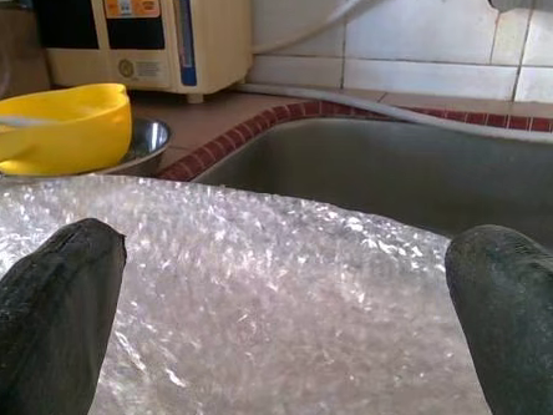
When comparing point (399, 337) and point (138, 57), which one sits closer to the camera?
point (399, 337)

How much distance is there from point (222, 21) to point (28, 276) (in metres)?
0.504

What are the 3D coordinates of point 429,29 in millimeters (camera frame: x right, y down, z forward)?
(168, -198, 572)

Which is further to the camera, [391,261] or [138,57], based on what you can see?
[138,57]

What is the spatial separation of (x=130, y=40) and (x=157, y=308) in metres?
0.421

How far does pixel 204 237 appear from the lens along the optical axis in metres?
0.221

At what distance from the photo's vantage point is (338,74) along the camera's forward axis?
626mm

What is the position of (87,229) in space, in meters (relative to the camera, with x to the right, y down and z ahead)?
(-0.034, 0.004, 0.087)

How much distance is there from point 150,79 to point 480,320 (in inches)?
19.78

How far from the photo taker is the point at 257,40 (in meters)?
0.647

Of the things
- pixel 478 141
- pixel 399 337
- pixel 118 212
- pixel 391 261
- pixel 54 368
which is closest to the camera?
pixel 54 368

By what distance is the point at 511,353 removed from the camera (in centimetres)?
8.1

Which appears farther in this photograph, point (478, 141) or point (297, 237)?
point (478, 141)

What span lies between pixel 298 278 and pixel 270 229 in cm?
3.4

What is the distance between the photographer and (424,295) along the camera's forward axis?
174mm

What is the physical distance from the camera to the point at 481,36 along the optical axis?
1.829 ft

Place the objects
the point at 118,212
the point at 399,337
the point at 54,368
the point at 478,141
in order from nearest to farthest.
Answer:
the point at 54,368, the point at 399,337, the point at 118,212, the point at 478,141

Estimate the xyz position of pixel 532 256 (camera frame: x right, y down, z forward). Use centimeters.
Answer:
(4.2, 0.8, 8.5)

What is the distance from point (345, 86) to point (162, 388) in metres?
0.534

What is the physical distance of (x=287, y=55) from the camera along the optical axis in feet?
2.100

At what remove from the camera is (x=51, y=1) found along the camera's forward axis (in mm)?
542

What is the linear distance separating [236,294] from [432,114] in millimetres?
407

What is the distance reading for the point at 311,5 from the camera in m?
0.606
